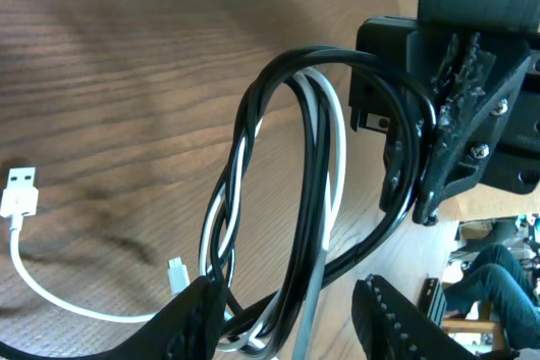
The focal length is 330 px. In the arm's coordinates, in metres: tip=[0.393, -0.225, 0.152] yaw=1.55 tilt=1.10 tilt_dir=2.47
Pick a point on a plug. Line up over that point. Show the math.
Plug: pixel (18, 203)
Where the gripper would land: (78, 289)
Offset right in the picture ≈ -0.039 m
Offset up in the picture ≈ 0.043 m
Picture right, in the arm's axes = (cos(yaw), sin(yaw)) = (cos(1.55), sin(1.55)) = (0.021, 1.000)
Picture up, in the arm's axes = (-sin(yaw), cos(yaw)) = (-1.000, 0.021)
Move = offset right · picture right + offset up · picture up = -0.039 · (0.021, 1.000) + 0.043 · (-1.000, 0.021) = (-0.044, -0.038) m
Goal = tip + move = (0.393, -0.225) + (-0.044, -0.038) = (0.349, -0.263) m
Length of the move = √((-0.044)² + (-0.038)²) = 0.058 m
Lined up before moving (within 0.02 m)? 0.058 ≥ 0.02, so no
